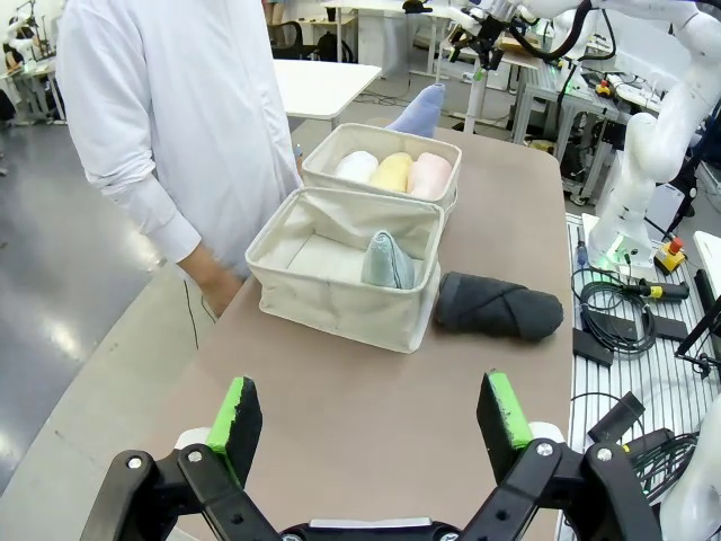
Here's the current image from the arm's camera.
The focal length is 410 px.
Query: At what distance from the camera does the spot at pixel column 326, row 433 appear in metres?
Result: Somewhere near 0.5 m.
Query: What's the range from the camera to the spot at pixel column 118, row 277 in metres?
Result: The spot at pixel column 118, row 277 sits about 1.9 m away.
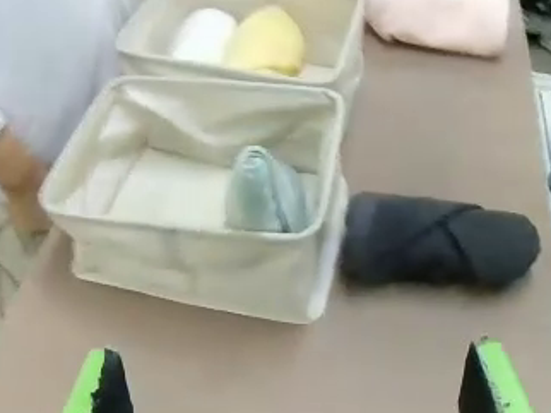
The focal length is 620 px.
Query: At what distance from the camera does the spot at pixel column 120, row 100 appear in metres?
Result: Somewhere near 0.7 m.
Query: What's the range from the camera to the spot at pixel column 319, row 93 in metres?
Result: The spot at pixel column 319, row 93 sits about 0.7 m away.
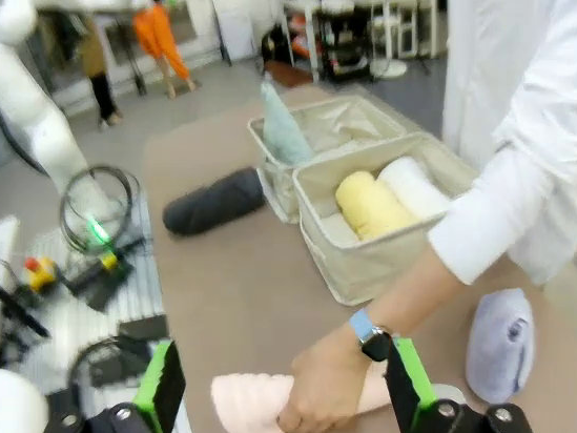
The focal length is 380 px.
Query: At what distance from the camera does the spot at pixel column 387, row 40 appear in metres?
Result: Somewhere near 3.1 m.
Query: What's the range from the camera to the spot at pixel column 485, row 321 in metres?
Result: The spot at pixel column 485, row 321 sits about 0.5 m away.
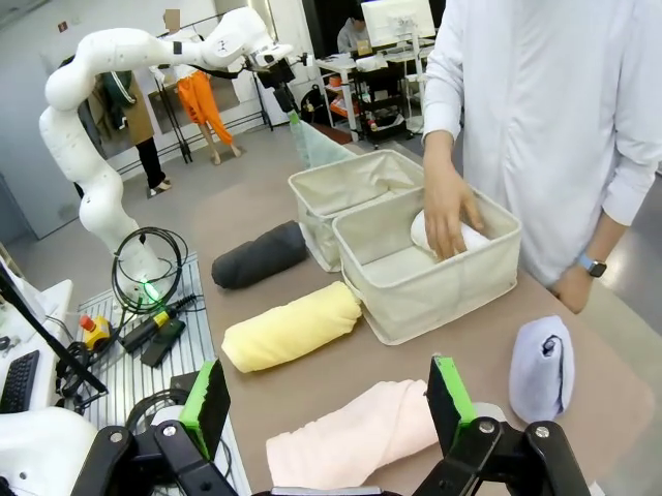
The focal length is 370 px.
Query: At what distance from the camera does the spot at pixel column 407, row 469 appear in metres?
Result: Somewhere near 0.4 m.
Query: What's the range from the camera to the spot at pixel column 394, row 313 in metres?
Result: The spot at pixel column 394, row 313 sits about 0.6 m away.
